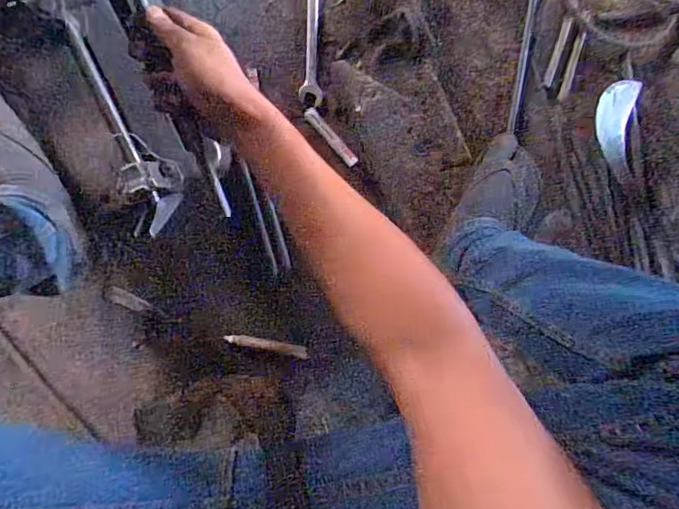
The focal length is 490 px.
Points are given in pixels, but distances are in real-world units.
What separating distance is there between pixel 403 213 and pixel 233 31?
34.7 centimetres

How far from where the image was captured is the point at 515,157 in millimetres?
639

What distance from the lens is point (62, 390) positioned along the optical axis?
693 mm

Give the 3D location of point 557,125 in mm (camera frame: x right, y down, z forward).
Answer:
(332, -196, 722)

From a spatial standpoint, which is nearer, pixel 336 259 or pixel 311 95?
pixel 336 259

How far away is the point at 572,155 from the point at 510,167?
0.147 meters

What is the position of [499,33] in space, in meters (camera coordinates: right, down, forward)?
(0.240, -0.331, 0.711)

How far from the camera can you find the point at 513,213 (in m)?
0.595

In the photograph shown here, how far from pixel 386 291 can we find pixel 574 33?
61.1 cm

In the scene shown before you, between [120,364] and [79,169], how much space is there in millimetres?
269

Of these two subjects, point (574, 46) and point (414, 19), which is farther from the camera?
point (574, 46)

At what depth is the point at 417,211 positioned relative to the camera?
0.664 metres

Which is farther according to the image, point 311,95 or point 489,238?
point 311,95

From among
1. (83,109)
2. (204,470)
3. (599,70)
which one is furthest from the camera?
(599,70)

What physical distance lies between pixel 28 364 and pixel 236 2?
0.572 meters

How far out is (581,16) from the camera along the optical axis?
72.0 centimetres

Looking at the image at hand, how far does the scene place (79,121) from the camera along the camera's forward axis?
608 mm

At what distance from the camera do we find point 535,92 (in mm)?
755

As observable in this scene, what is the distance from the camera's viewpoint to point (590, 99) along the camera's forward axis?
2.479 feet

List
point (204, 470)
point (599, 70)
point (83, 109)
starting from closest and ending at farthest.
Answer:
point (204, 470) < point (83, 109) < point (599, 70)

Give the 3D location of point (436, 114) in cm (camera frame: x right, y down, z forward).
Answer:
(13.4, -19.4, 66.2)

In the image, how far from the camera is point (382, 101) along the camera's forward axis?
0.651 m

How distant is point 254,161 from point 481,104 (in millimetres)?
417
